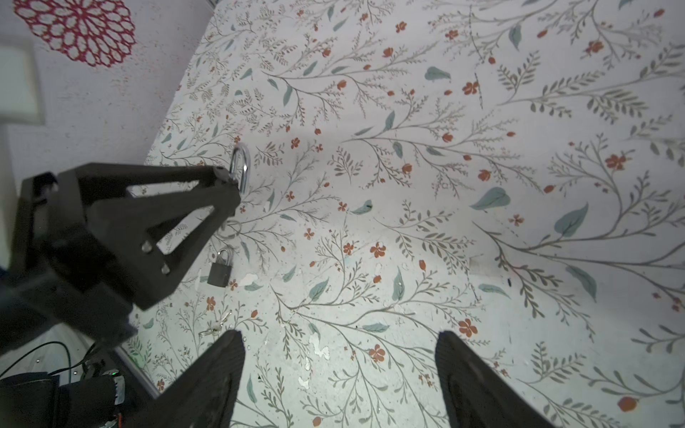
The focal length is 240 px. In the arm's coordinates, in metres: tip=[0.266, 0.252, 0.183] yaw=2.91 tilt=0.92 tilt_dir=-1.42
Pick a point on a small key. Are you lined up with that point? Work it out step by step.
Small key: pixel (213, 328)
Going straight down, the gripper lands at: (412, 320)
Offset right in the image ≈ -0.267 m
Offset up in the image ≈ -0.014 m
Image right, in the arm's axes = (cos(yaw), sin(yaw)) = (cos(2.91), sin(2.91)) = (-0.973, 0.230)
Image up, in the arm's axes = (-sin(yaw), cos(yaw)) = (-0.230, -0.973)
Move = offset right × image right + offset up × image up = -0.267 × (-0.973, 0.230) + (-0.014) × (-0.230, -0.973) = (0.263, -0.048) m
Goal = tip + move = (0.266, 0.252) + (0.263, -0.048) = (0.529, 0.204) m
Length of the move = √(0.263² + (-0.048)²) = 0.267 m
Lined up (within 0.02 m)? 0.267 ≥ 0.02, so no
